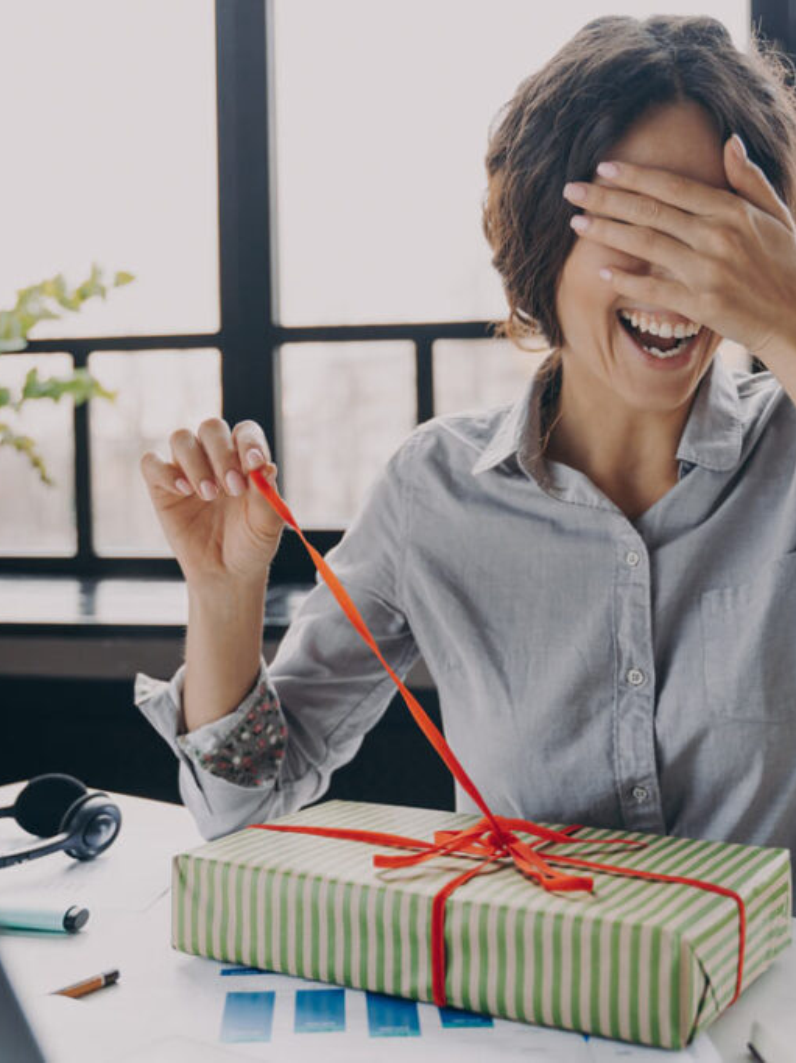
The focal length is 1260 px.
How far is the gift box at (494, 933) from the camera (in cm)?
75.0
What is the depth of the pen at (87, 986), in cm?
80.2
